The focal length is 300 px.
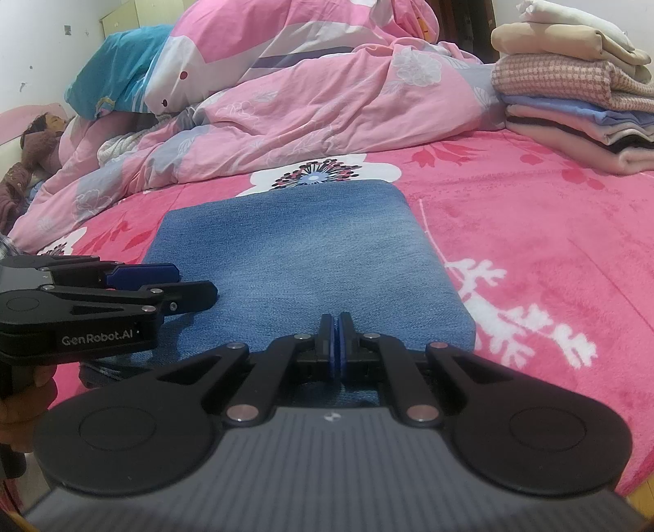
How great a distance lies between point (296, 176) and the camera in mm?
468

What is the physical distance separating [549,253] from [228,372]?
0.794ft

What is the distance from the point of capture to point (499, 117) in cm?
50.0

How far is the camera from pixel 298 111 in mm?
549

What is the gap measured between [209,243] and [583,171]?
47.6 centimetres

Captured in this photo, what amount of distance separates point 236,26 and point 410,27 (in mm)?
439

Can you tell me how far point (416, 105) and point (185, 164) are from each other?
462 millimetres

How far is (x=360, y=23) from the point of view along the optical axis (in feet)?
1.78

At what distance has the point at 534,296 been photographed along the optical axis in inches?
6.75

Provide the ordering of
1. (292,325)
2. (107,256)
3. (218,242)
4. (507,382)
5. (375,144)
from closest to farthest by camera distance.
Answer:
1. (507,382)
2. (292,325)
3. (218,242)
4. (107,256)
5. (375,144)

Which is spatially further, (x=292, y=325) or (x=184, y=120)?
(x=184, y=120)

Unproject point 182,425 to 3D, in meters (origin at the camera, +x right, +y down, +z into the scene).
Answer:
(-0.030, 0.035, 0.049)

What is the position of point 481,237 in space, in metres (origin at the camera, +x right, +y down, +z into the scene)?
(0.127, -0.012, 0.239)

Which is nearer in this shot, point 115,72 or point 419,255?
point 419,255

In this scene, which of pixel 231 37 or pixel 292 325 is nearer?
pixel 292 325

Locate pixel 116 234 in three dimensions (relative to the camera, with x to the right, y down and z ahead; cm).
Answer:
(-39.2, -3.2, 45.9)

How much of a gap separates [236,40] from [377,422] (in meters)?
0.76

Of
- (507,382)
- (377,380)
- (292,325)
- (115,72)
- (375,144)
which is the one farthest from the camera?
(115,72)

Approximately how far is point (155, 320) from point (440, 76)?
605mm

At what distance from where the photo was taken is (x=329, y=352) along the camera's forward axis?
0.09 m

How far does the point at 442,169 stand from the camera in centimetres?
38.9

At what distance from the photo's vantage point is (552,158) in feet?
1.22

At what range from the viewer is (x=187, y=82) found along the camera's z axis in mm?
598
